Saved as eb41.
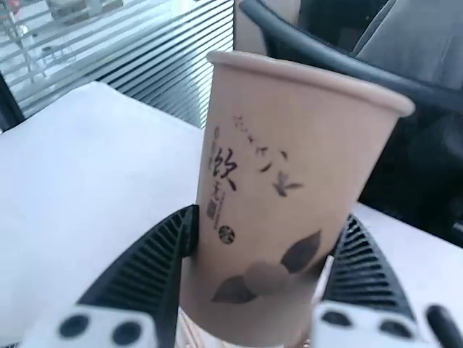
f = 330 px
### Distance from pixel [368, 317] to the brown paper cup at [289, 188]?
about 0.039 metres

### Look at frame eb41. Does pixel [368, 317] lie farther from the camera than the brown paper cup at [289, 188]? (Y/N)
N

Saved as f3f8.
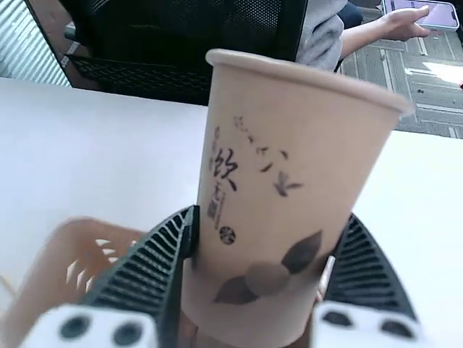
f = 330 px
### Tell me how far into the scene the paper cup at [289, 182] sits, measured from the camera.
about 0.097 metres

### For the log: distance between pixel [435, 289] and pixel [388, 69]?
about 1.487 metres

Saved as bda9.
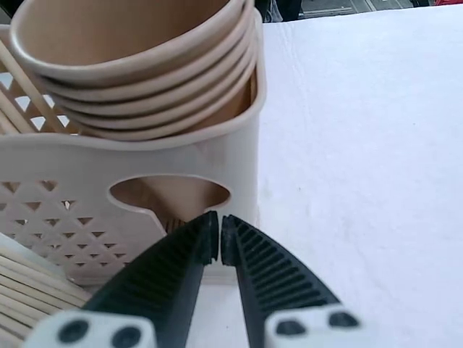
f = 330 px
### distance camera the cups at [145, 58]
about 0.083 metres

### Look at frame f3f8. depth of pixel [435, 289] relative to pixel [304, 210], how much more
about 0.227 metres

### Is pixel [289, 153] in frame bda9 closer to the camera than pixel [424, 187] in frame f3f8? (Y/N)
Y

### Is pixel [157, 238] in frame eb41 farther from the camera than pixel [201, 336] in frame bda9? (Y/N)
N

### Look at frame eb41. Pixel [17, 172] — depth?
about 0.584 metres

